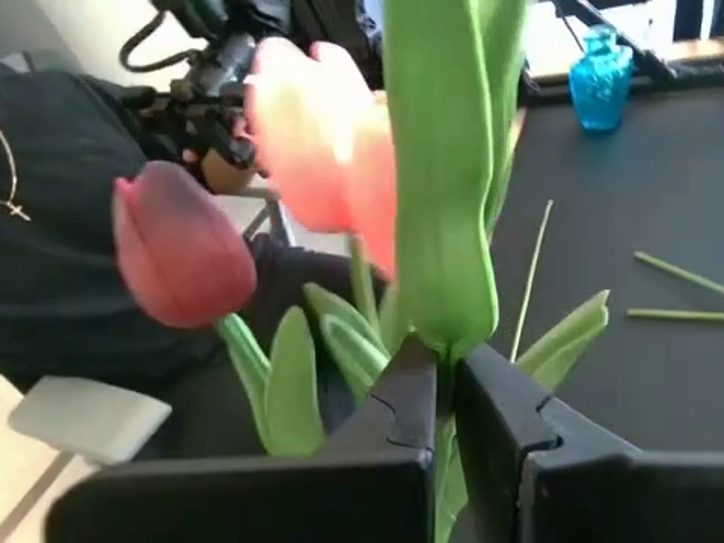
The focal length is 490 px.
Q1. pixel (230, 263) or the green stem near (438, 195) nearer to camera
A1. green stem near (438, 195)

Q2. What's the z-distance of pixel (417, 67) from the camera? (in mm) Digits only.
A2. 86

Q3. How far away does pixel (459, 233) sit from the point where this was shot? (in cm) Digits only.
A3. 9.2

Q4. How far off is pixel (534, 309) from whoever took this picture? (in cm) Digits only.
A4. 47.5

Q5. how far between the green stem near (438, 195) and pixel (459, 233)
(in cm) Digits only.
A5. 0.8

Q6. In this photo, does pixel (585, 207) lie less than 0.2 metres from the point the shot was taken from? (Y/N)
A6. N.

